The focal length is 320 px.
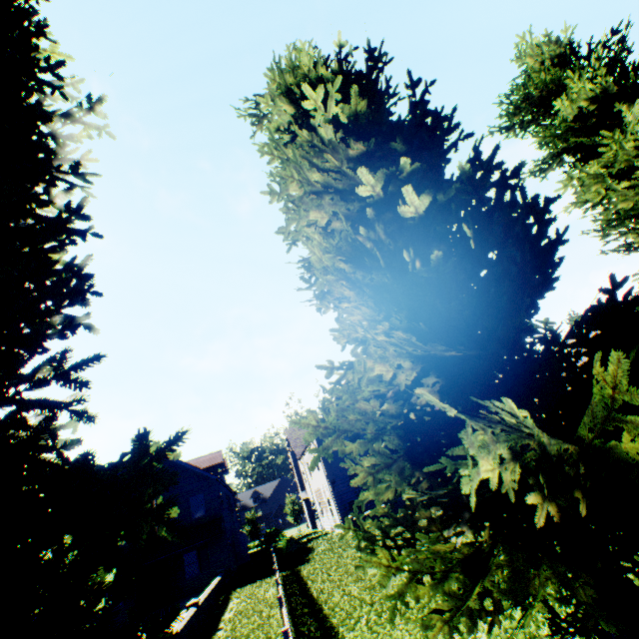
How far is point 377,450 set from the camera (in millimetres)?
4043

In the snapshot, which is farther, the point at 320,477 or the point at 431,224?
the point at 320,477

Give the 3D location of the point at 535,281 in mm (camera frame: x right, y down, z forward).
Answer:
(2944, -524, 4352)

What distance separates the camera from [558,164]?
1130 centimetres

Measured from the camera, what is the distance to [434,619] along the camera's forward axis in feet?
9.64

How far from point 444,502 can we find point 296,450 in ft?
109

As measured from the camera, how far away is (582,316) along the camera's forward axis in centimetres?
475

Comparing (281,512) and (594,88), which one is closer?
(594,88)

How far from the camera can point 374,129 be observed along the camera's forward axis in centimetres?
526

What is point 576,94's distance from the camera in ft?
32.4

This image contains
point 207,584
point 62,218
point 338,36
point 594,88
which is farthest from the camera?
point 207,584

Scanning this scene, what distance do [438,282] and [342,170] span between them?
2.13 meters

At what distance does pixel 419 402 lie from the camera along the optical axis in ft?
12.8

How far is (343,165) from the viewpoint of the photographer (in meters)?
4.46

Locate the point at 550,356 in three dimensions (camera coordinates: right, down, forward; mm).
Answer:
(3549, 575, 4906)

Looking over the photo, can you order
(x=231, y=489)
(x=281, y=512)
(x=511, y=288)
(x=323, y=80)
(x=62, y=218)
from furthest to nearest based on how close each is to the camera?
(x=281, y=512), (x=231, y=489), (x=323, y=80), (x=511, y=288), (x=62, y=218)

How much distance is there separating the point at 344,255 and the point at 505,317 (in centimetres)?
252

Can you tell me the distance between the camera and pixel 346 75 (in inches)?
232

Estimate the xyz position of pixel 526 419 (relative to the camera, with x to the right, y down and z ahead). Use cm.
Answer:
(151, 73, 233)

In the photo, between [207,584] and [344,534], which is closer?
[344,534]

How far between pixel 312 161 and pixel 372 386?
12.3ft

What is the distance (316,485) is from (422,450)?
29432 millimetres

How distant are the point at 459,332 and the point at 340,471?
24.1 meters
